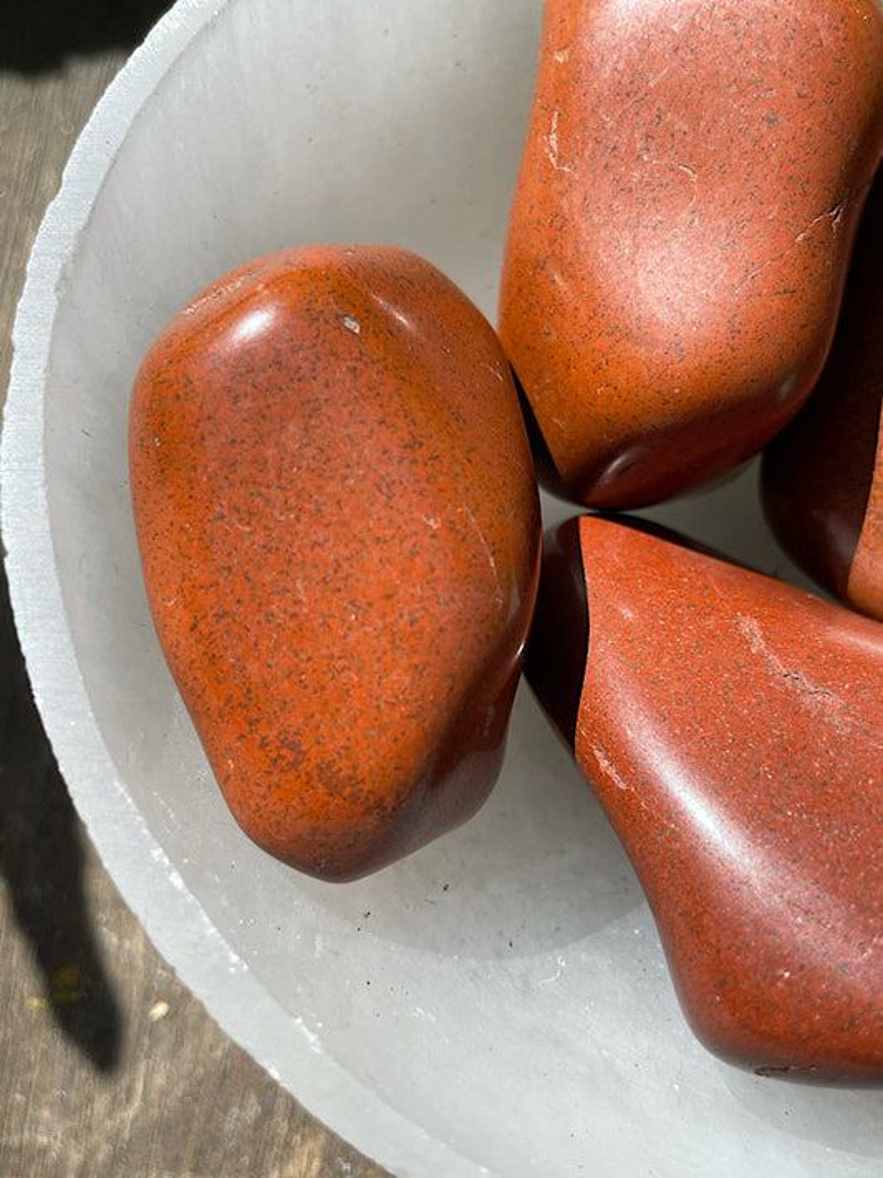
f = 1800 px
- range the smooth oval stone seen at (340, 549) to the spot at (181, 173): 4.0 cm.
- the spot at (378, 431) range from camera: 13.2 cm.
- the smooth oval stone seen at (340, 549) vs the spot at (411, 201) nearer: The smooth oval stone seen at (340, 549).
